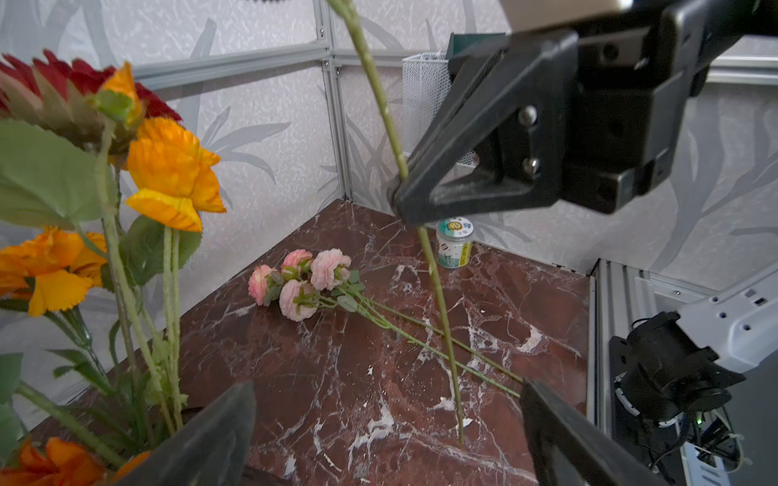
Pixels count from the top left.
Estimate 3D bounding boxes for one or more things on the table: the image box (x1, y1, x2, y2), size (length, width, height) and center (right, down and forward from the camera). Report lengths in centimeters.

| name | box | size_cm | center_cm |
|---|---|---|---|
| pink flower | [310, 249, 351, 290] | [7.4, 4.2, 11.4] | [-10.8, 7.4, 52.9] |
| pink flower | [279, 280, 317, 322] | [5.8, 5.2, 5.9] | [-17.4, 11.1, 53.0] |

